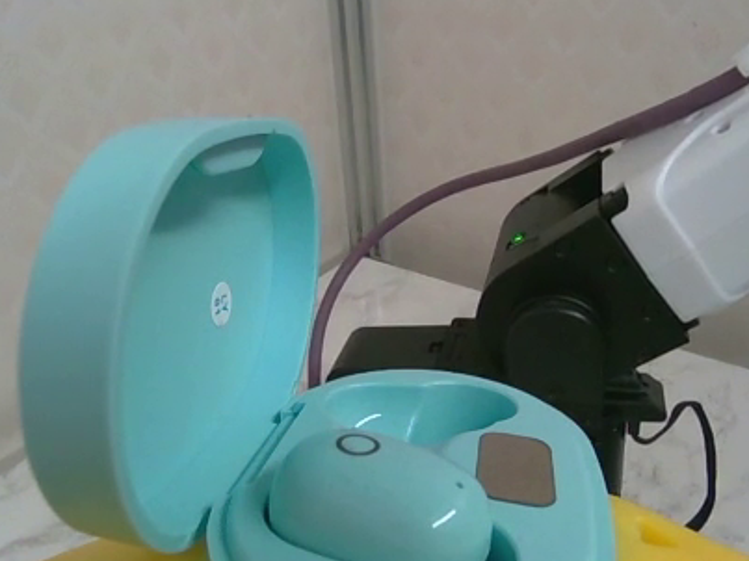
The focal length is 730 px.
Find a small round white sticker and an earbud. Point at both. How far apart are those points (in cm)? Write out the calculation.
Small round white sticker: at (222, 298), depth ≈ 9.4 cm
Earbud: at (370, 502), depth ≈ 6.7 cm
Offset across the image ≈ 2.8 cm
Depth offset = 9.4 - 6.7 = 2.7 cm
Straight-line distance = √(offset across the image² + depth offset²) = √(2.8² + 2.7²) = 3.9 cm
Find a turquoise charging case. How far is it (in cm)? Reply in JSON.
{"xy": [173, 288], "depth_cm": 8.2}
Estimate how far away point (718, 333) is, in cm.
72.9
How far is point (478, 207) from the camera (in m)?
0.835
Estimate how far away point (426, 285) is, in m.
0.816
